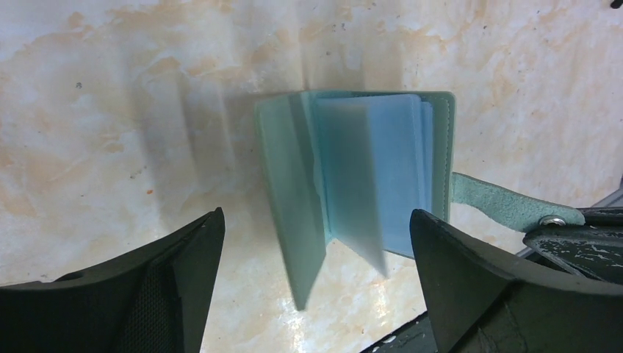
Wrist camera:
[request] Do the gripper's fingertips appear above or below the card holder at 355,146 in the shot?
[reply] below
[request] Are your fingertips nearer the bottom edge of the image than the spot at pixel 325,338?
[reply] no
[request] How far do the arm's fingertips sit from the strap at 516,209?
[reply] approx. 9.6 centimetres
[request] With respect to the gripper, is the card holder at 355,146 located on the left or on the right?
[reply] right
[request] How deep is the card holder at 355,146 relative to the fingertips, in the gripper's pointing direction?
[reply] approx. 3.5 centimetres
